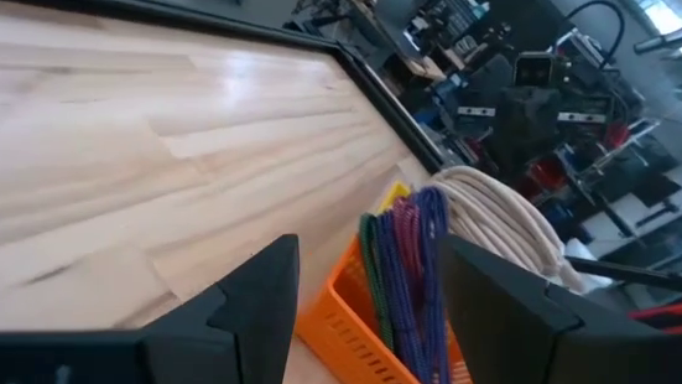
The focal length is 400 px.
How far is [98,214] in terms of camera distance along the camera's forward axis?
22.8 cm

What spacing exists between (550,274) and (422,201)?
0.387 feet

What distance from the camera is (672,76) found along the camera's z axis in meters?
3.70

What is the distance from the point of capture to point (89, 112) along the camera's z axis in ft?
0.87

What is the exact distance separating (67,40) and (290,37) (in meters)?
0.38

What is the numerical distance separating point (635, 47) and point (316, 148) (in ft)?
14.95

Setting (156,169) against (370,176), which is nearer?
(156,169)

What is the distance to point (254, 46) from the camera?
532mm

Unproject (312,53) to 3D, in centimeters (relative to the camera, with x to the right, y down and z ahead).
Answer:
(-5.0, -24.1, 69.3)

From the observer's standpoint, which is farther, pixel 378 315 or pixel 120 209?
pixel 378 315

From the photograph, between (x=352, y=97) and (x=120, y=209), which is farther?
(x=352, y=97)

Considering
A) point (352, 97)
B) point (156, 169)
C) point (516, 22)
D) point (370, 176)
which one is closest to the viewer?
point (156, 169)

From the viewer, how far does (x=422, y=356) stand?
293 mm

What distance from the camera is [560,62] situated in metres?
0.50

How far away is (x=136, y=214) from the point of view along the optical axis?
0.808 ft

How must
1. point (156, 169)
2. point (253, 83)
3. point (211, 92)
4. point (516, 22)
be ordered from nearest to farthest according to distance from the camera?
point (156, 169)
point (211, 92)
point (253, 83)
point (516, 22)

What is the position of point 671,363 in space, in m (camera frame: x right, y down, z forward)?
(0.034, 0.018, 0.042)

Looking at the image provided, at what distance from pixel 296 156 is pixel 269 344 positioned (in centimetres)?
35.8

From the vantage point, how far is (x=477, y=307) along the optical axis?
0.08 meters

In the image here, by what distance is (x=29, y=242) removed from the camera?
7.66 inches

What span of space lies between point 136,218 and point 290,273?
19.3cm

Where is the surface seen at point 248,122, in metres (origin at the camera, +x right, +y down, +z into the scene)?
(-0.093, -0.070, 0.397)

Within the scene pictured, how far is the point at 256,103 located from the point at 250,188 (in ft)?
0.44
